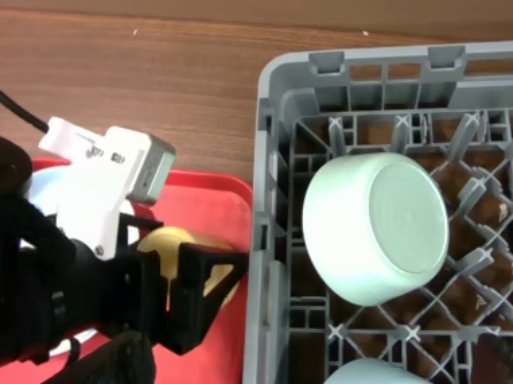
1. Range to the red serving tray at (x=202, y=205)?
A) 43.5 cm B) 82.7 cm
A
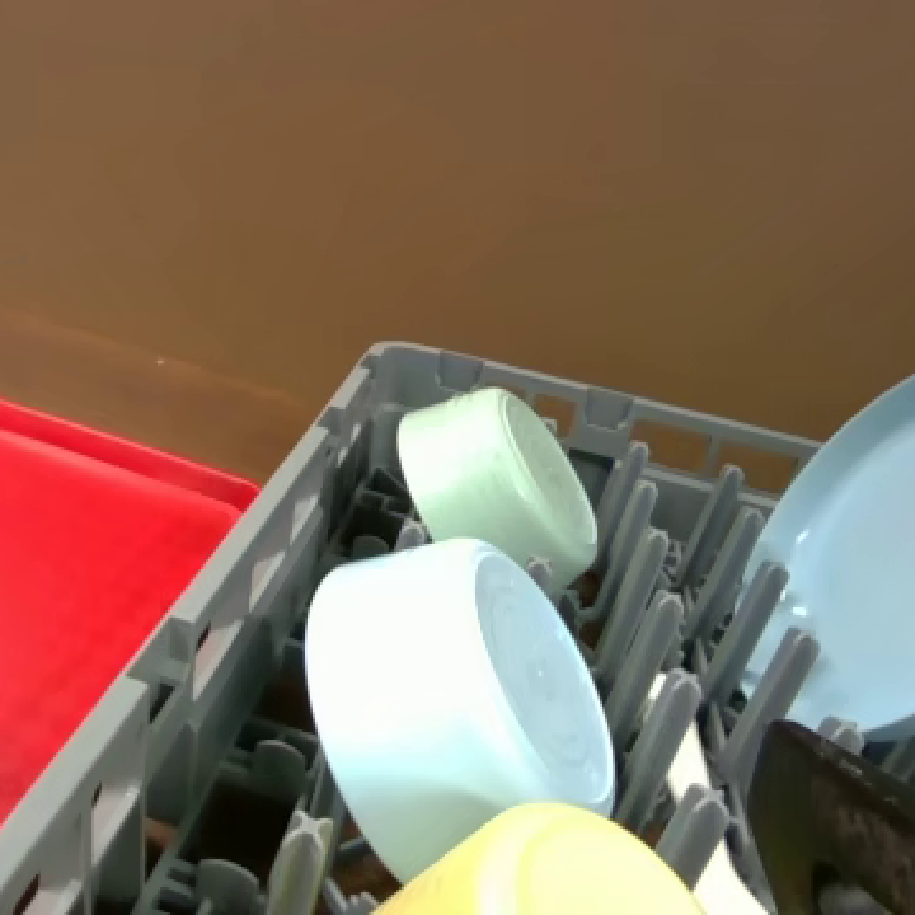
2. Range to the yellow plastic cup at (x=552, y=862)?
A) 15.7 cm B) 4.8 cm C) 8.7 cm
A
